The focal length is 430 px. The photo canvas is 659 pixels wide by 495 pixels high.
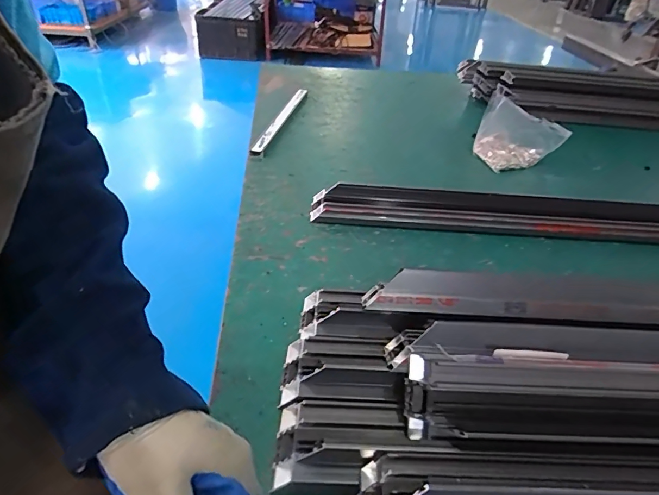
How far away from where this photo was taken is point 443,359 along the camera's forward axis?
0.377 metres

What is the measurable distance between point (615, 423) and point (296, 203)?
536mm

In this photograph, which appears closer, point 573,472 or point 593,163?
point 573,472

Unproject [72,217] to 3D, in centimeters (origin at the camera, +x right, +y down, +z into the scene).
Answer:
(-16.4, -2.0, 28.4)

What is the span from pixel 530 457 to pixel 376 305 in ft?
0.642

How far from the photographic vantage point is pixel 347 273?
0.591m

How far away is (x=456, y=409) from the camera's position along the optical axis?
0.372 metres

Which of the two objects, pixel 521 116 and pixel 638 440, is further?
pixel 521 116

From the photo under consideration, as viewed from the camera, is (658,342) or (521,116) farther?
(521,116)

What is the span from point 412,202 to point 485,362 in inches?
14.79

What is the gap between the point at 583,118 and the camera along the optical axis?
3.733 feet

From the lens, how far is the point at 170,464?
235mm

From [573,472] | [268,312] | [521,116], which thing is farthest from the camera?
[521,116]

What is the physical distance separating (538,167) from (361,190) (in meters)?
0.478

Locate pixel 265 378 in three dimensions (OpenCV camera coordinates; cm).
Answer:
(-6.6, 13.7, 45.9)

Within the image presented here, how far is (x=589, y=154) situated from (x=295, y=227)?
0.715m

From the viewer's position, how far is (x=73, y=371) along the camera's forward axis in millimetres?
235

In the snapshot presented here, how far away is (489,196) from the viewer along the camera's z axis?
27.36 inches

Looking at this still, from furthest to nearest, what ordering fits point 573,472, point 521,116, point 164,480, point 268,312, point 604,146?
1. point 604,146
2. point 521,116
3. point 268,312
4. point 573,472
5. point 164,480

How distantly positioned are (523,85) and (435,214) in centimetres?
65.5

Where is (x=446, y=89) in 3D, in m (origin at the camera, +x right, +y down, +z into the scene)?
(0.368, -0.496, 1.298)

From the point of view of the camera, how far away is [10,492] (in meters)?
0.292

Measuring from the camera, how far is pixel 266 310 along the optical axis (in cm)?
53.4
